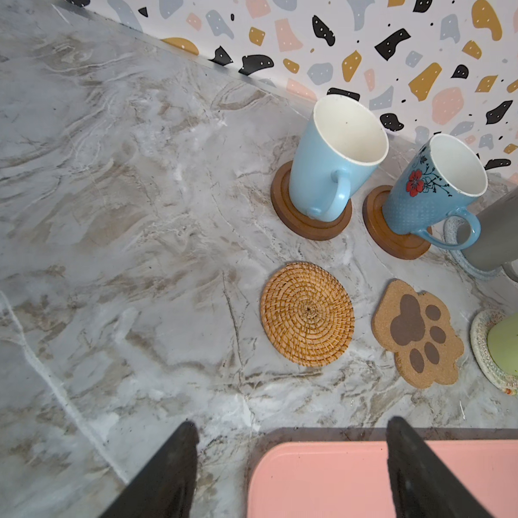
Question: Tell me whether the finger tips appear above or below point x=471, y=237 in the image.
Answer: below

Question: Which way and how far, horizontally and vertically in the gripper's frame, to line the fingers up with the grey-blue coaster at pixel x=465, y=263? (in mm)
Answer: right by 257; down by 98

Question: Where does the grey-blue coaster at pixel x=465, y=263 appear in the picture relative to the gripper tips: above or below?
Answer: above

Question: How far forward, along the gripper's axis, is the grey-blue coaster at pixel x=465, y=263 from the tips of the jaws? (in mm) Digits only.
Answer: 322

